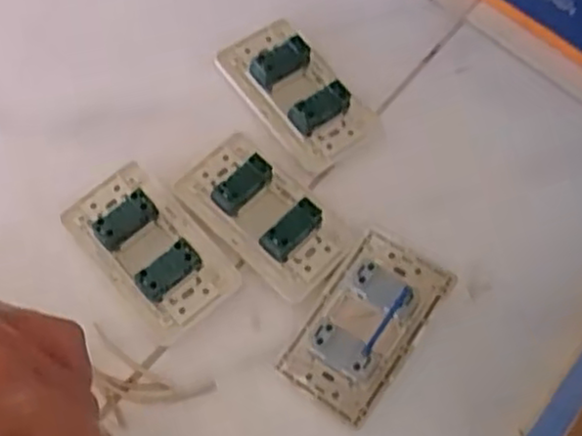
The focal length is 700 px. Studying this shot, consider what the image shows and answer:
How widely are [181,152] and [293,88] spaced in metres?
0.094

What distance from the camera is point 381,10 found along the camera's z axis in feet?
1.788

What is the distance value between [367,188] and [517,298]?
4.93 inches

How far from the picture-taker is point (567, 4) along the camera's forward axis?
1.568ft

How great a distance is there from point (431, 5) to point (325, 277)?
0.234m

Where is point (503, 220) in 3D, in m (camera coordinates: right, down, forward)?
(0.146, 0.002, 0.490)

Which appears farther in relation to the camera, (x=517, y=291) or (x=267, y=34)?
(x=267, y=34)

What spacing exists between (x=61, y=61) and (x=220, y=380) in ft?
0.872

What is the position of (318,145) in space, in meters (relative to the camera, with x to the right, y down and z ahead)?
(0.019, -0.051, 0.496)

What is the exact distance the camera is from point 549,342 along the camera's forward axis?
46.8 centimetres

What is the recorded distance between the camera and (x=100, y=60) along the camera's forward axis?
1.706 feet

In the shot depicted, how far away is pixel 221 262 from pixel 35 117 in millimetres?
179

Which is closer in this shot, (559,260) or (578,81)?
(559,260)

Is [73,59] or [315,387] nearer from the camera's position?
[315,387]

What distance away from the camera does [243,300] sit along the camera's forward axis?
47.1 centimetres

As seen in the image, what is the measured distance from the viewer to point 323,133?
49.6cm

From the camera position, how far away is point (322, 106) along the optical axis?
0.493 metres

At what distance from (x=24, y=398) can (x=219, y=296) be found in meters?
0.248

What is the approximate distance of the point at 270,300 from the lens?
0.471 m

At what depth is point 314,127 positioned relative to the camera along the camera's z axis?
49.5 cm

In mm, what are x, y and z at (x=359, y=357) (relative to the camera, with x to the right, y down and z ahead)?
(41, 84, 425)
